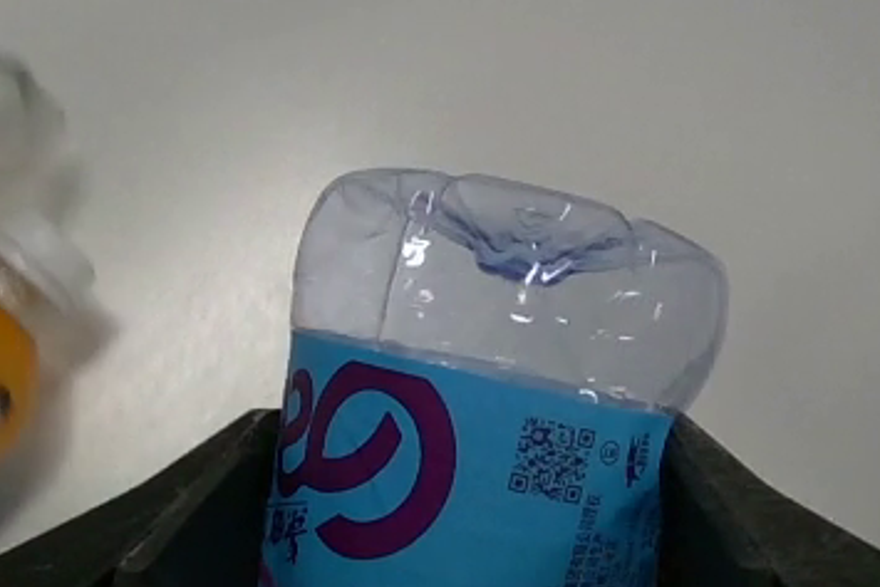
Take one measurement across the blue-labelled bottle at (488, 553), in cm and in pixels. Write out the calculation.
True size ≈ 4.9 cm
Opposite edges: (265, 527), (651, 573)
Apparent size = √((651 − 265)² + (573 − 527)²) = 389 px
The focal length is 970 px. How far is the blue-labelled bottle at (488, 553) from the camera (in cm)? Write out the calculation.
Depth = focal length × true size ÷ apparent size = 970 × 4.9 ÷ 389 = 12.2 cm
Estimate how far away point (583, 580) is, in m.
0.11
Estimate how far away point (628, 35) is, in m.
0.41
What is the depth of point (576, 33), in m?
0.40
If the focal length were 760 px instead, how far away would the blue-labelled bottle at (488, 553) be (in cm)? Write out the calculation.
Depth = focal length × true size ÷ apparent size = 760 × 4.9 ÷ 389 = 9.6 cm
